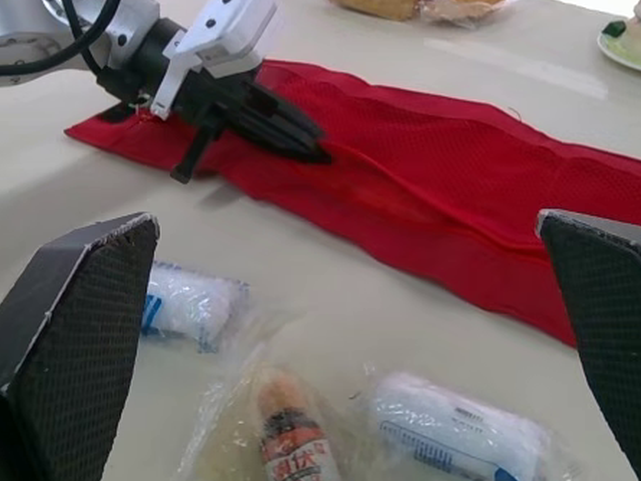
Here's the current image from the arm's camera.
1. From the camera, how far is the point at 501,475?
21.8 cm.
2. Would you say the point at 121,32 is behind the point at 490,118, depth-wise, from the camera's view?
No.
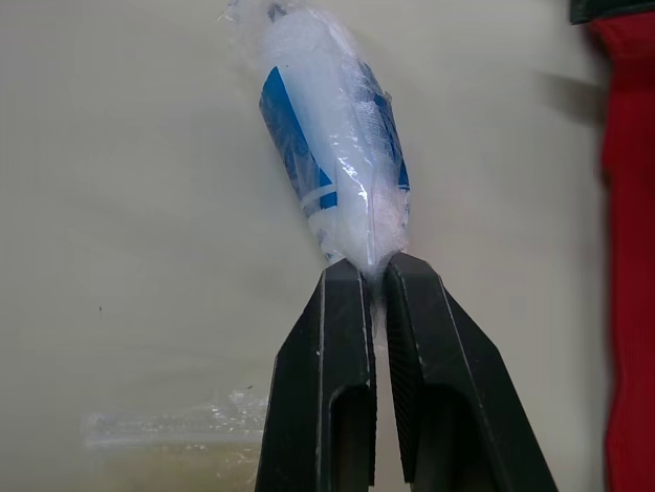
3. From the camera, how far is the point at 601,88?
15.2 cm.
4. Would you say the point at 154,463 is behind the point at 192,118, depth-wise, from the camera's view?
No.
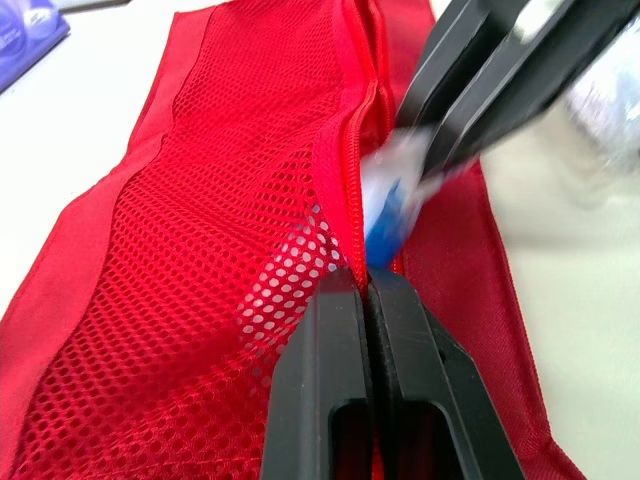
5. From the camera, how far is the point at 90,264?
16.7 cm.
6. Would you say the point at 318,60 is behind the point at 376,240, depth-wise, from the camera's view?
Yes.
